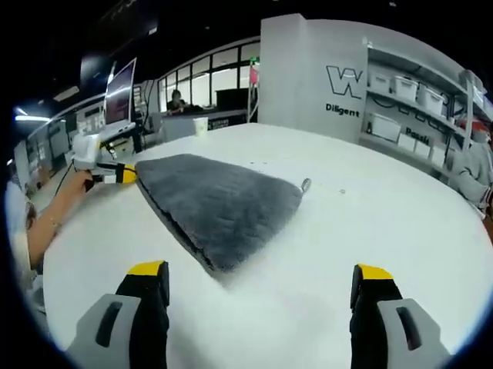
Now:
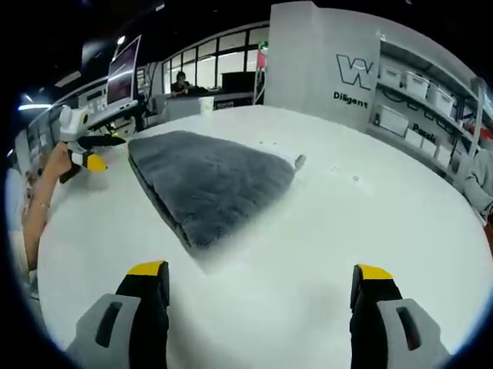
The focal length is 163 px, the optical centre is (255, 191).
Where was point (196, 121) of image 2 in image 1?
[196, 143]
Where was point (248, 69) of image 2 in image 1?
[241, 86]
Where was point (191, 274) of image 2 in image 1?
[199, 282]
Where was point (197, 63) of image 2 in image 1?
[192, 81]
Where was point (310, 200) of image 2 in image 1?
[300, 215]
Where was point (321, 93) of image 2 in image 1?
[313, 106]
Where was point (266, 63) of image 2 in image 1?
[258, 79]
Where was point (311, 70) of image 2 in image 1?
[302, 84]
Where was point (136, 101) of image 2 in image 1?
[134, 123]
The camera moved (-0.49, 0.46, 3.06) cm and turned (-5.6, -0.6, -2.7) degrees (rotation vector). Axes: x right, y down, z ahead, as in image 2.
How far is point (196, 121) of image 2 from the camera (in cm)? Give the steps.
Match in image 1: (196, 143)
Lens distortion: too large to triangulate
Estimated depth: about 56.7 cm
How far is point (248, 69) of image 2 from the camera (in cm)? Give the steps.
Match in image 1: (241, 86)
Lens distortion: too large to triangulate
Estimated depth: about 293.9 cm
